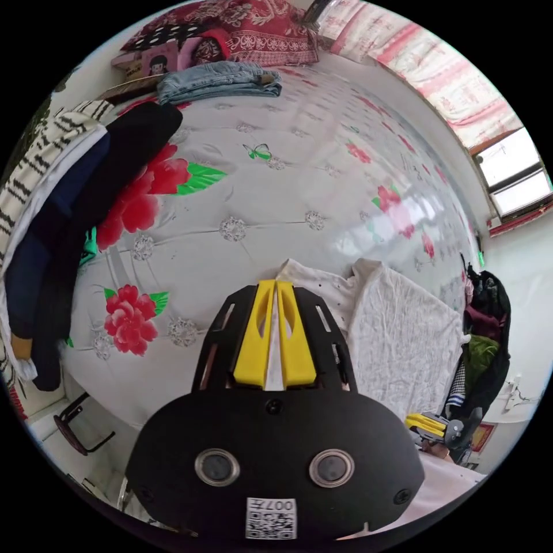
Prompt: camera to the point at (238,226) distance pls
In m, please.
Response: 0.204 meters

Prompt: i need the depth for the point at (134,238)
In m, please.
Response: 0.161 meters

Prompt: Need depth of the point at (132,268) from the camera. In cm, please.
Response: 15.6 centimeters

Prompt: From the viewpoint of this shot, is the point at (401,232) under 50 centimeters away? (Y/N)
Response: Y

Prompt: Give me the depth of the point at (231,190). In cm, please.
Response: 20.9 centimeters

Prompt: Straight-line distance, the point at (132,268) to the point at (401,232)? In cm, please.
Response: 51.9 centimeters

